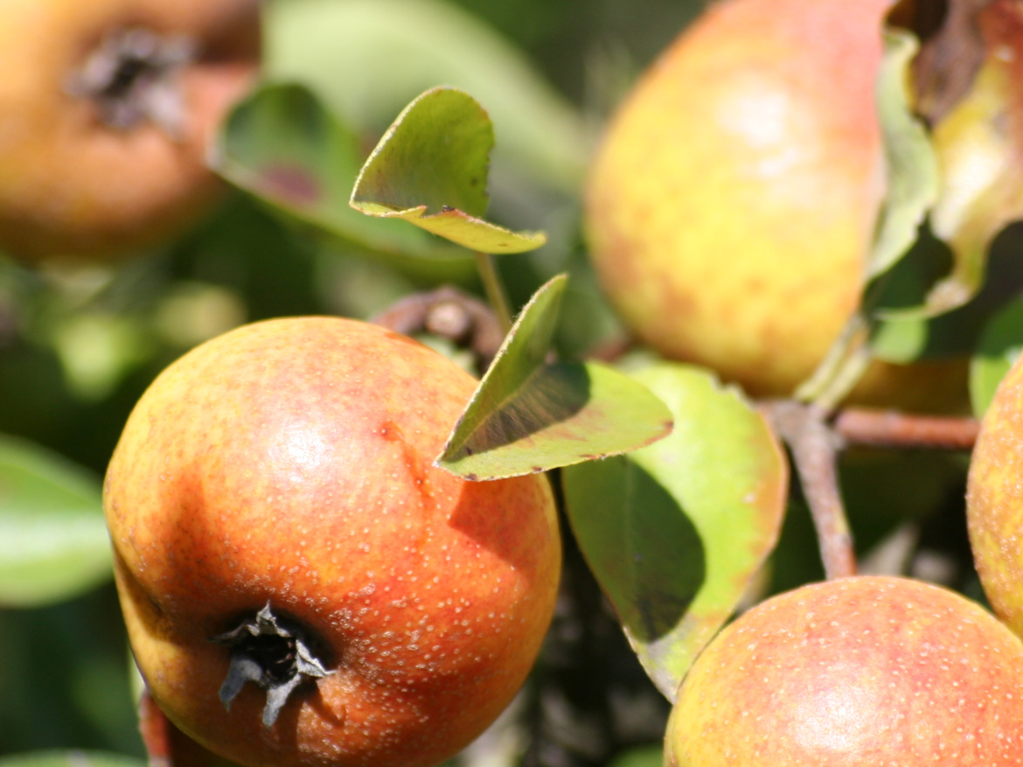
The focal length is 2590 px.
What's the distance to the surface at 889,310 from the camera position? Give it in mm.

295 millimeters.

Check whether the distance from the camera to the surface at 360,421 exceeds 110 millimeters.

Yes.

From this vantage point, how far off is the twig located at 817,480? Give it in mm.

284 millimeters.

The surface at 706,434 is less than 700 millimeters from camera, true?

Yes.

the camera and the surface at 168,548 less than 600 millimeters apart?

Yes.

